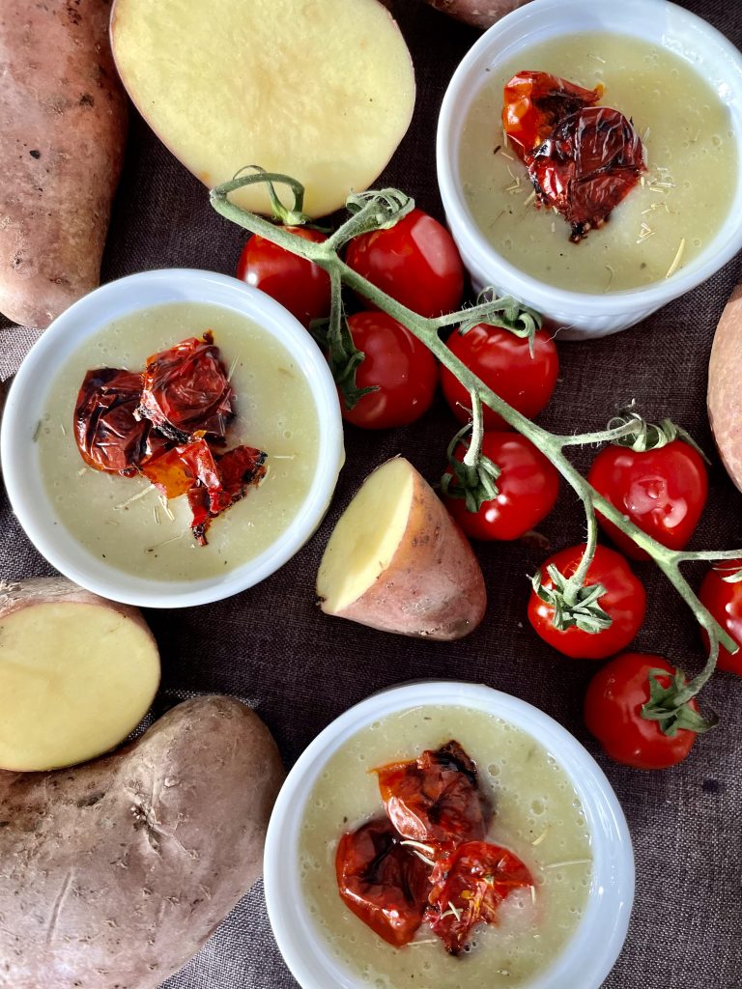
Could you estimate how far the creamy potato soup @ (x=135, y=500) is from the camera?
12.6 inches.
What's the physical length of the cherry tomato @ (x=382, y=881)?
1.2 inches.
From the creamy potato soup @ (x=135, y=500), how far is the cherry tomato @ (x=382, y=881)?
4.5 inches.
